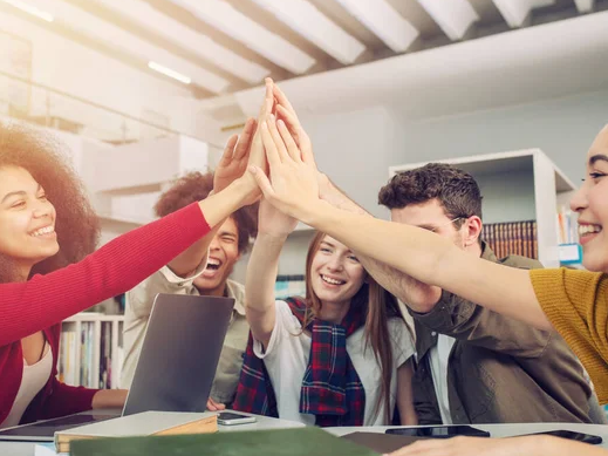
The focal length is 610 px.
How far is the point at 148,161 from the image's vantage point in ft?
15.2

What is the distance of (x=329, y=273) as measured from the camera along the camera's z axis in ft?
5.41

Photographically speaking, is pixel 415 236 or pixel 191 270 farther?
pixel 191 270

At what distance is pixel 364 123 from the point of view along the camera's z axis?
464 cm

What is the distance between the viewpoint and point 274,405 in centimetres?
157

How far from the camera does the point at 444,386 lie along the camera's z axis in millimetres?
1539

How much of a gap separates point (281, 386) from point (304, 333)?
0.49 ft

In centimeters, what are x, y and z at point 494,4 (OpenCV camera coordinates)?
(130, -152, 414)

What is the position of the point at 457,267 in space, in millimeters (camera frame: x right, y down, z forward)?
(291, 75, 1153)

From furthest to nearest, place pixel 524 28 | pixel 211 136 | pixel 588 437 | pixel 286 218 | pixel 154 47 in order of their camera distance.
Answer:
pixel 211 136, pixel 154 47, pixel 524 28, pixel 286 218, pixel 588 437

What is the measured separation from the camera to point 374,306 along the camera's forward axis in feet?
5.25

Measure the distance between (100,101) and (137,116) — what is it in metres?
0.44

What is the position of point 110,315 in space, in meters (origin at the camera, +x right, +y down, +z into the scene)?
(-1.04, 0.47, 3.23)

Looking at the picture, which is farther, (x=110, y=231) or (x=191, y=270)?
(x=110, y=231)

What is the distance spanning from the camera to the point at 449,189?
161cm

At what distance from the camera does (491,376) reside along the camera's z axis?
140 cm

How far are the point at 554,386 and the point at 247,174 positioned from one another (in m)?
0.86

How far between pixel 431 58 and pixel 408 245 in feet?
10.7

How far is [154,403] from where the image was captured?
1.05m

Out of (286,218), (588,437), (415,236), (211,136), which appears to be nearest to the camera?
(588,437)

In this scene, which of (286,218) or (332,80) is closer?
(286,218)

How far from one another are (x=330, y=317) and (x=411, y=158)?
331cm

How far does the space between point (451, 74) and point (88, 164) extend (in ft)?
9.01
